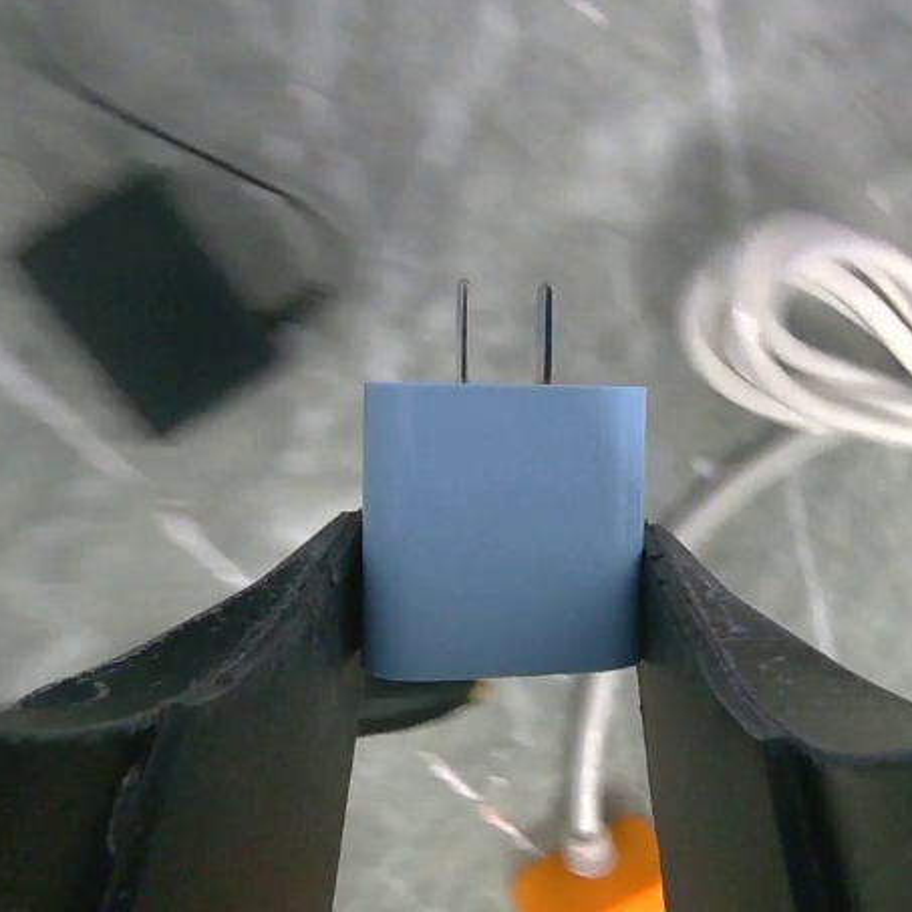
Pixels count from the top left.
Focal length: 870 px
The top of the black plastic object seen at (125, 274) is 0.03 m above the floor.
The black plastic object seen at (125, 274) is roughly 0.03 m across.
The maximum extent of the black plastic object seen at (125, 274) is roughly 0.04 m.
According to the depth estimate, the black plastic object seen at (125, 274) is 0.17 m from the camera.
